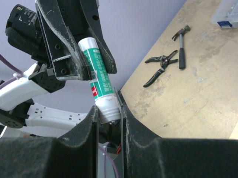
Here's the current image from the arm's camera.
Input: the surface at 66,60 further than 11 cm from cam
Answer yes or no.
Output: Yes
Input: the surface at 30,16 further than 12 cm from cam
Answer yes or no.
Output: Yes
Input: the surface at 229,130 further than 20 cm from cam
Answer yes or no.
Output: Yes
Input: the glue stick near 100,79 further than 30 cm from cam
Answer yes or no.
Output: No
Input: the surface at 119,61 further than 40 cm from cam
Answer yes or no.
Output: Yes
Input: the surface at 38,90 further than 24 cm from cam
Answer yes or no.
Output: Yes
